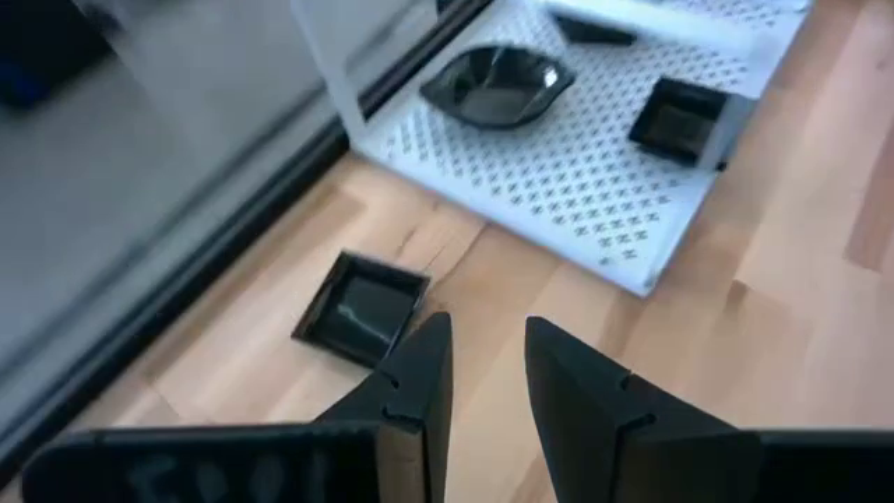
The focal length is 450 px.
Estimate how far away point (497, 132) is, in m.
0.336
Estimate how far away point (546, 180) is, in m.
0.307
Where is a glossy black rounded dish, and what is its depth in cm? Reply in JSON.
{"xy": [500, 83], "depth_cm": 32.7}
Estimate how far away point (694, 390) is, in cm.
22.9
